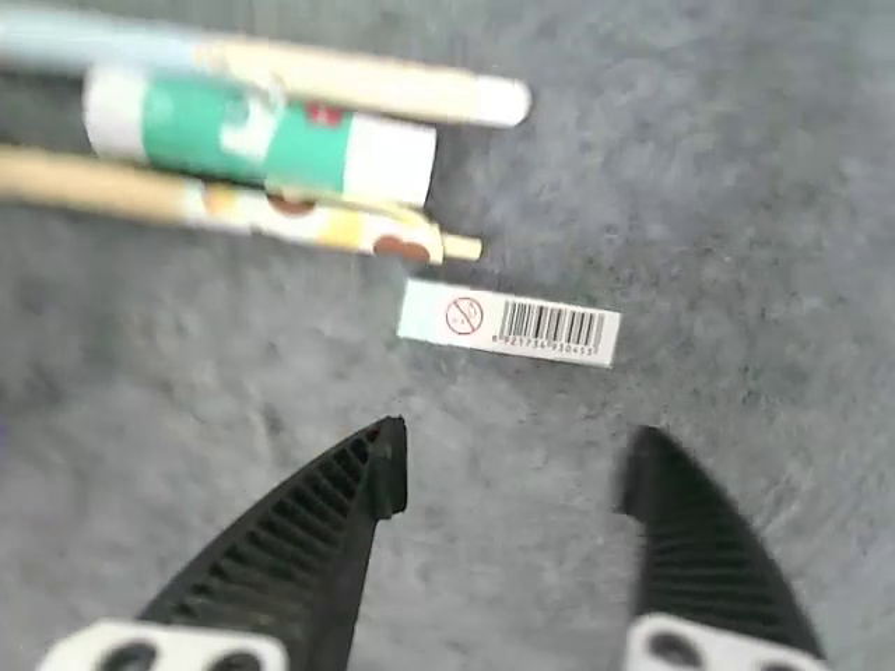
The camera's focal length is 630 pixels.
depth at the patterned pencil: 7 inches
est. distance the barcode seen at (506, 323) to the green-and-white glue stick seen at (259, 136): 3 inches
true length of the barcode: 1 inch
